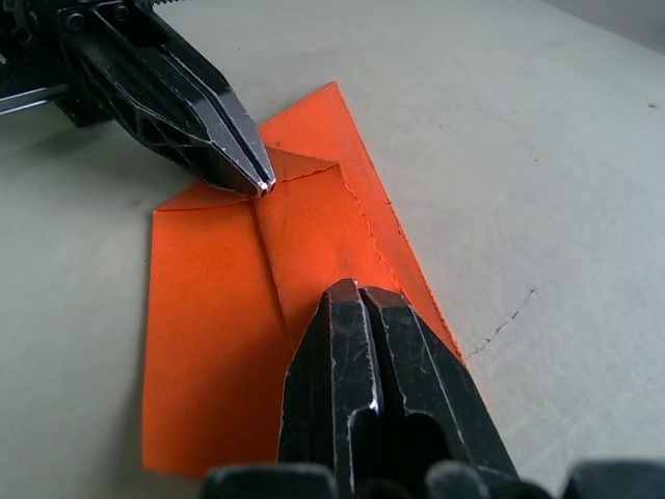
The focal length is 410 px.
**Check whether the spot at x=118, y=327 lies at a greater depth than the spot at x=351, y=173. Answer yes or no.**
no

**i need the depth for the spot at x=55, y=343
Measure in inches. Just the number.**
3.7

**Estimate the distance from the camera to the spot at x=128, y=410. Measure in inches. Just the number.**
3.4

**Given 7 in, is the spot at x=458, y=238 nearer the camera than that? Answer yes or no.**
yes

